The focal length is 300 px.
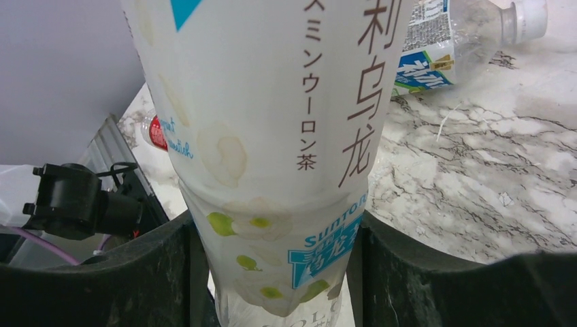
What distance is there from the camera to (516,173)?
0.231 meters

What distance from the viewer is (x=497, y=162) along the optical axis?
0.239 metres

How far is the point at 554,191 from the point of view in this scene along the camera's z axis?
215 millimetres

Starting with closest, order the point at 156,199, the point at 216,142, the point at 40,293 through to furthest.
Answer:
1. the point at 40,293
2. the point at 216,142
3. the point at 156,199

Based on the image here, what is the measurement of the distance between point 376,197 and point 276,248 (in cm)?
21.7

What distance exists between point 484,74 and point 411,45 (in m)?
0.082

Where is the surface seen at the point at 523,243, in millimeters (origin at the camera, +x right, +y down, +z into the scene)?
(172, 58, 216)

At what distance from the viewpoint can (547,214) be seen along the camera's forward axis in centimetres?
21.4

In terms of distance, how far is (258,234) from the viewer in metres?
0.082

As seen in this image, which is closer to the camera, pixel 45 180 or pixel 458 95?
pixel 458 95

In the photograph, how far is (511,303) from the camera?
3.7 cm

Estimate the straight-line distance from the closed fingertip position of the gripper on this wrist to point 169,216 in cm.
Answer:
34.4

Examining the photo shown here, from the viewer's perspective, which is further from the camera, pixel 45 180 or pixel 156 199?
pixel 156 199

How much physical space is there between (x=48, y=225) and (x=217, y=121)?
1.293 feet

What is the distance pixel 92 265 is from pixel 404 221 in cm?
24.8

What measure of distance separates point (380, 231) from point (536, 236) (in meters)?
0.194

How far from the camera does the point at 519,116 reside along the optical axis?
24.1cm

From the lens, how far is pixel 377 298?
82 mm

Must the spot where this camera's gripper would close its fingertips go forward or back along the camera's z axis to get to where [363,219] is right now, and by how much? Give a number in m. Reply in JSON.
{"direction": "back", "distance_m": 0.041}

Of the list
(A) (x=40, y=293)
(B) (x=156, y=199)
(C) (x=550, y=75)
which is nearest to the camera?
(A) (x=40, y=293)

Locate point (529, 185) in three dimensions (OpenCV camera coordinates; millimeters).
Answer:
(183, 15, 224)

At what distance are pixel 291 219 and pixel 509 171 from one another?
0.234 metres

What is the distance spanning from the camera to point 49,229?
0.345 metres

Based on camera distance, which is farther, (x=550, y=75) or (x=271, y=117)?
(x=550, y=75)

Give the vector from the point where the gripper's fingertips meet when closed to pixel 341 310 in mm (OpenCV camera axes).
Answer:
(53, 116, 121)

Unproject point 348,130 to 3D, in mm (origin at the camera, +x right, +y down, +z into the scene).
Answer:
(13, -8, 67)

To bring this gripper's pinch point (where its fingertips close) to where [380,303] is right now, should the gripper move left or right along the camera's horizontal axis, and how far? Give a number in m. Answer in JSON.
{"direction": "right", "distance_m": 0.031}
